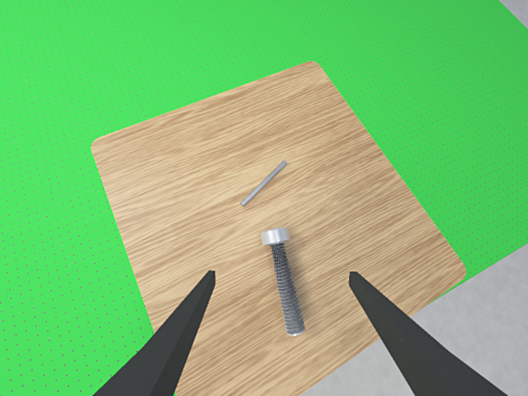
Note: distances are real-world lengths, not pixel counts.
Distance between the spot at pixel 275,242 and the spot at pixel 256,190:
7.1cm
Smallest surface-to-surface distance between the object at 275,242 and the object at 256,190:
3.8cm
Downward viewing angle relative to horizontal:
74 degrees
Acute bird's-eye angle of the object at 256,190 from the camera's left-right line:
47 degrees
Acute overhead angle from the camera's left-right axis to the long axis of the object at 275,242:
78 degrees
